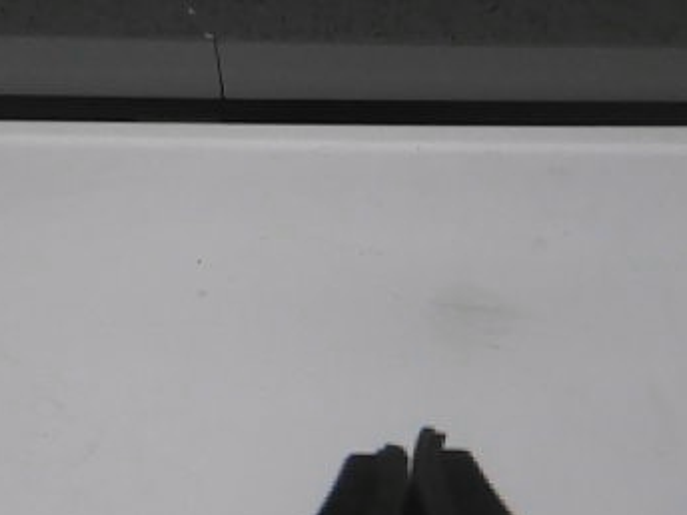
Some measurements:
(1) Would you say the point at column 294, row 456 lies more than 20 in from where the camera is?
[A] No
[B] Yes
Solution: [A]
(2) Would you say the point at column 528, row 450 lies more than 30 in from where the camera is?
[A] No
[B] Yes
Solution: [A]
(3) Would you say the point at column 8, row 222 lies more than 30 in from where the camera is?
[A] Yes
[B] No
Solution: [B]
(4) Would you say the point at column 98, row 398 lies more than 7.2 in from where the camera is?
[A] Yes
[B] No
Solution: [A]
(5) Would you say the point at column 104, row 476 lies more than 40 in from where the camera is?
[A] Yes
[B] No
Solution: [B]
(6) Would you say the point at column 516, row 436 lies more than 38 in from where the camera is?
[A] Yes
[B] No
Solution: [B]
